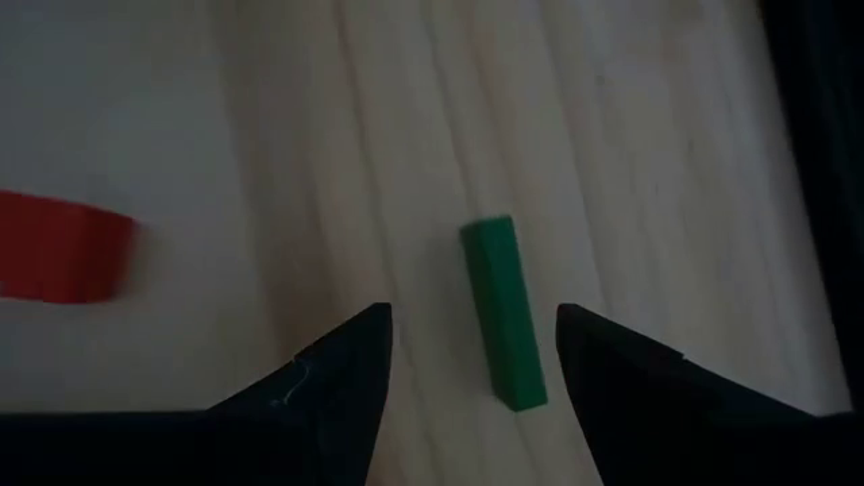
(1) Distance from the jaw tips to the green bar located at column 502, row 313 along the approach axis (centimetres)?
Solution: approx. 4.8 cm
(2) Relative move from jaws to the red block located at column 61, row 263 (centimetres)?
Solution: 12.1 cm to the left / 0.6 cm up / 2.1 cm forward
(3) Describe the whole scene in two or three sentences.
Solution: A dimly lit, pale wooden surface with visible grain is seen from above, with a long green block lying between two dark gripper fingers. A red block is partly in view at the left edge. A dark strip runs along the right side of the picture.
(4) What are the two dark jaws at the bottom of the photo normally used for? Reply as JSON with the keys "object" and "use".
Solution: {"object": "gripper jaws", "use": "grasping and holding objects"}
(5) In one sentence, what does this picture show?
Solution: It shows a dark two-fingered gripper over a wooden surface, with a green block between its fingers and a red block off to the left.
